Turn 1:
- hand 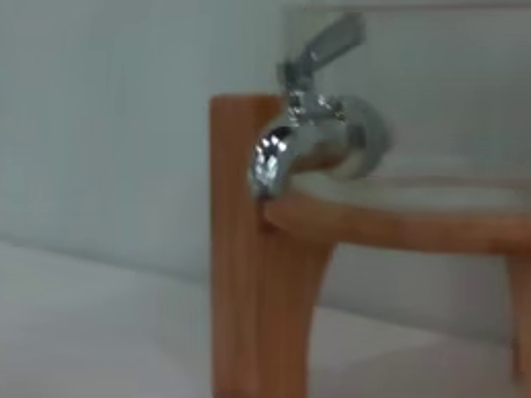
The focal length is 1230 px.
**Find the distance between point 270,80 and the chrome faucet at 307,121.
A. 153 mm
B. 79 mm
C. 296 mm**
C

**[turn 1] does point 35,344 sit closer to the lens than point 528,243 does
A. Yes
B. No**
B

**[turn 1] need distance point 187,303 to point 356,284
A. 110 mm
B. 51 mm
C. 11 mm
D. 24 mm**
A

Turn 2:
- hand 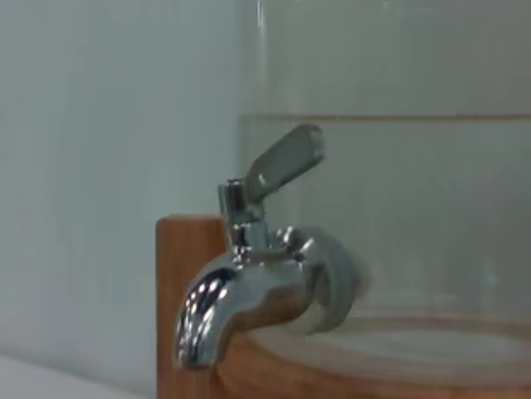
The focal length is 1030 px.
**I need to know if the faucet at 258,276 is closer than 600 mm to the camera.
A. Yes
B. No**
A

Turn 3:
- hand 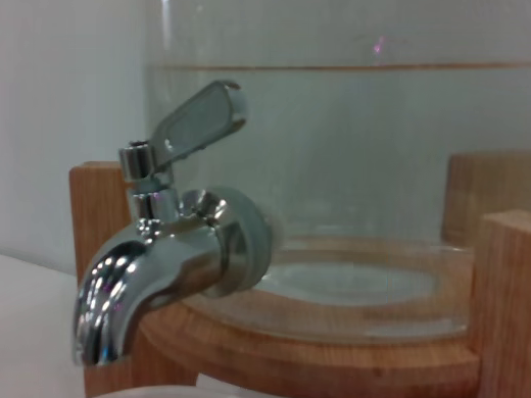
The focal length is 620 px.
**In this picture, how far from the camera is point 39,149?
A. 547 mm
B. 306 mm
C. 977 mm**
A

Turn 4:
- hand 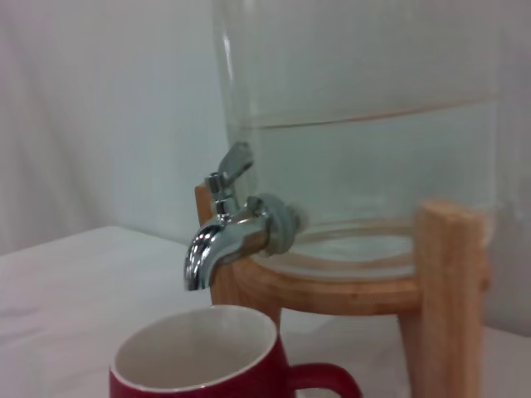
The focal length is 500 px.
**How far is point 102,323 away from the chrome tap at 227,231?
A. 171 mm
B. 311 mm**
B

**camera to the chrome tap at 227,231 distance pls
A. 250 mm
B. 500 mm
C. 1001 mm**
A

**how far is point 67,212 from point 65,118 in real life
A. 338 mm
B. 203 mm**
B

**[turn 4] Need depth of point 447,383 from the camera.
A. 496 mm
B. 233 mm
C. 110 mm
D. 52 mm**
B

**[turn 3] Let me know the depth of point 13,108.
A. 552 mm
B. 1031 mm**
A

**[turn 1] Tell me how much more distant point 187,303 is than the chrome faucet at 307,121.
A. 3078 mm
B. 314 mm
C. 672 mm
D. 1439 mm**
B

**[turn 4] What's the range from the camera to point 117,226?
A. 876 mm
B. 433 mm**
A

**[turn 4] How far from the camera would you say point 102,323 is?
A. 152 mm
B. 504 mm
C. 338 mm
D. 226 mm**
B

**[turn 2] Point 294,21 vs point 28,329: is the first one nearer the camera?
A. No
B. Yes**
B

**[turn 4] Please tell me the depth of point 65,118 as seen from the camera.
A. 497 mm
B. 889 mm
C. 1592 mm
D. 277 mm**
B

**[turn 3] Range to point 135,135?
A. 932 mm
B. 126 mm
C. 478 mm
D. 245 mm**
C

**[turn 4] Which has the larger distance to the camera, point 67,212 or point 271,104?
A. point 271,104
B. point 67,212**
B

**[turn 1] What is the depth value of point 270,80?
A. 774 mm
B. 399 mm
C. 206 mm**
A

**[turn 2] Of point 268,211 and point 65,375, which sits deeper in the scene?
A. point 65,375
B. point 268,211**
A

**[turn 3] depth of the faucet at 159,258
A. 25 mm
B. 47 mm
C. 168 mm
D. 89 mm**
C

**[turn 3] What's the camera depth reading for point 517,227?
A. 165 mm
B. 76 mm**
A

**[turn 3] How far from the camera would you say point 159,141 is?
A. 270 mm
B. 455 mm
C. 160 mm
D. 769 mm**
C

